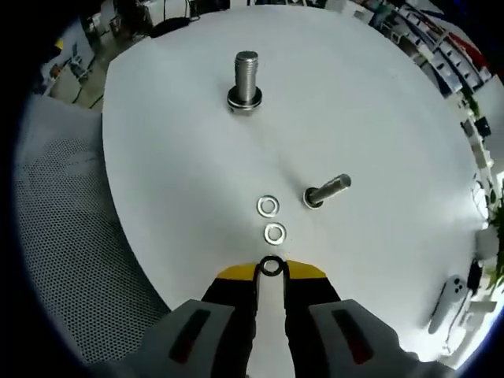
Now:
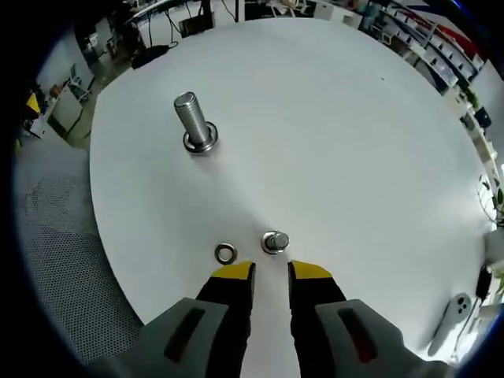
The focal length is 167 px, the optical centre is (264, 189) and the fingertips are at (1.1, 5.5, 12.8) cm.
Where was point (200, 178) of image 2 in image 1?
[241, 136]
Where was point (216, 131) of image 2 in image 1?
[261, 95]
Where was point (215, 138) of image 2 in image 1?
[260, 100]
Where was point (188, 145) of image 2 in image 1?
[232, 102]
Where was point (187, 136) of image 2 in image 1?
[233, 92]
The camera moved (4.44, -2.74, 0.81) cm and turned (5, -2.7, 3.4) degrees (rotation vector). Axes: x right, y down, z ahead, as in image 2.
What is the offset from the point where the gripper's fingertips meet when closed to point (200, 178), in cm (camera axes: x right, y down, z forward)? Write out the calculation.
In image 1: (241, 136)
Lens distortion: small
Corrected for the turn = (241, 136) rotated by (-5, 2.7, -3.4) degrees = (247, 153)
Shift in x = 247 − 200 = 47 px
Pixels from centre = 247 − 264 = -17 px
Depth = (focal length × move right − pixels from centre × move ahead) / shift = (167 × 4.44 − (-17) × 0.81) / 47 = (741.48 − (-13.77)) / 47 = 755.25 / 47 = 16.1 cm
Right of the camera ≈ -6.5 cm
Down from the camera ≈ -1.1 cm
Offset = (right, down, depth) − fingertips = (-6.5, -1.1, 16.1) − (1.1, 5.5, 12.8) = (-7.6, -6.6, 3.3) cm
Between the fingers? no
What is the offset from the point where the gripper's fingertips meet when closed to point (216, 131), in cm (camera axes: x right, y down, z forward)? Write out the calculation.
In image 1: (261, 95)
Lens distortion: noticeable, but triangulation still works here
Corrected for the turn = (261, 95) rotated by (-5, 2.7, -3.4) degrees = (264, 113)
Shift in x = 264 − 216 = 48 px
Pixels from centre = 264 − 264 = 0 px
Depth = (focal length × move right − pixels from centre × move ahead) / shift = (167 × 4.44 − 0 × 0.81) / 48 = (741.48 − 0) / 48 = 741.48 / 48 = 15.4 cm
Right of the camera ≈ -4.8 cm
Down from the camera ≈ -5.7 cm
Offset = (right, down, depth) − fingertips = (-4.8, -5.7, 15.4) − (1.1, 5.5, 12.8) = (-5.9, -11.2, 2.6) cm
Between the fingers? no
